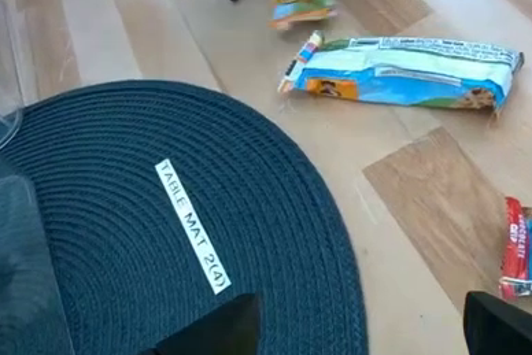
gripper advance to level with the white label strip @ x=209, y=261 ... 103 millimeters.
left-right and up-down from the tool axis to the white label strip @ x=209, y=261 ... Left by 67 millimeters, down by 30 millimeters.
